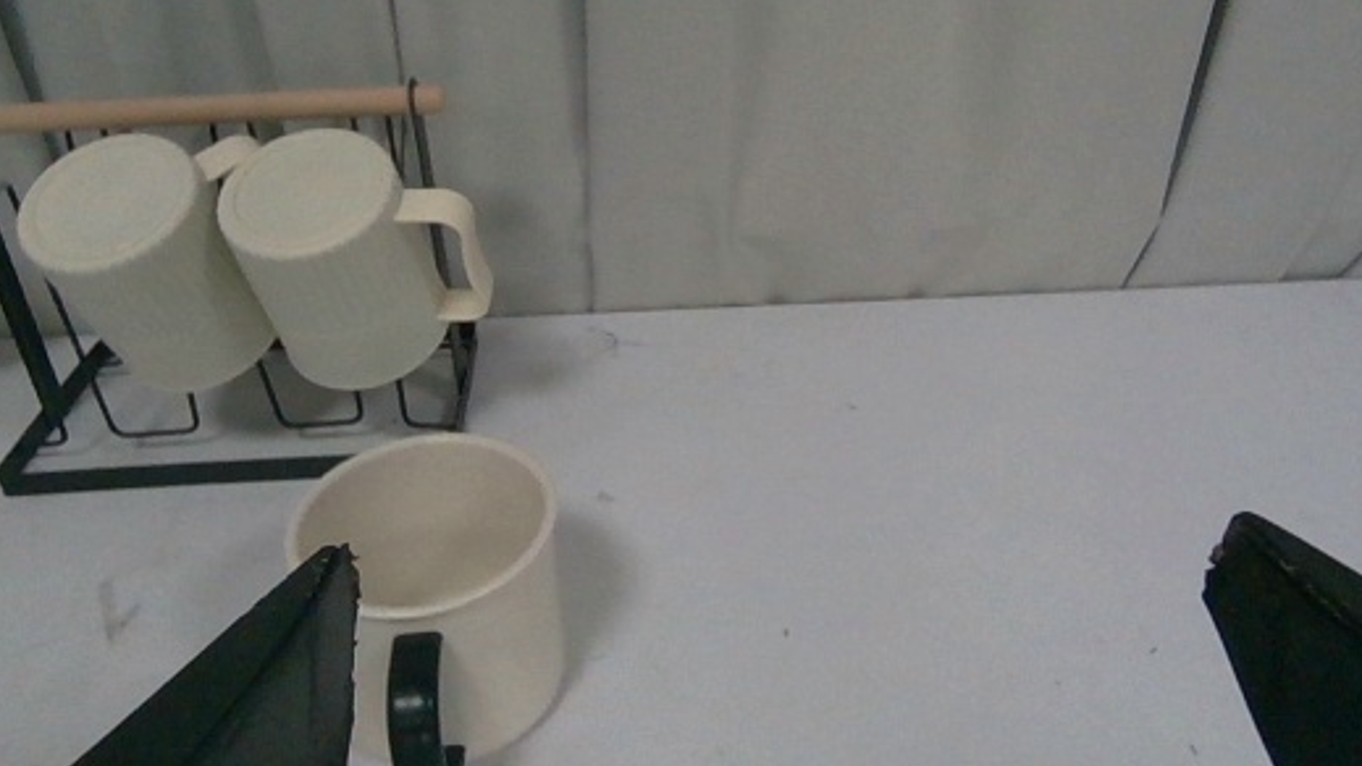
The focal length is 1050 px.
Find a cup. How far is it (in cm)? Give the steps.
Location: (442, 515)
Edge pixels: (393, 445), (498, 748)
Size in the image = sqrt((498 - 393)**2 + (748 - 445)**2) = 321 px
True size ~ 11.8 cm
Distance from the camera = focal length * true size / size in the image = 1050 * 11.8 / 321 = 38.6 cm
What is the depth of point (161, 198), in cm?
43.1
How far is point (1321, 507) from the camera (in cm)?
48.8
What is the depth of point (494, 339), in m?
0.632
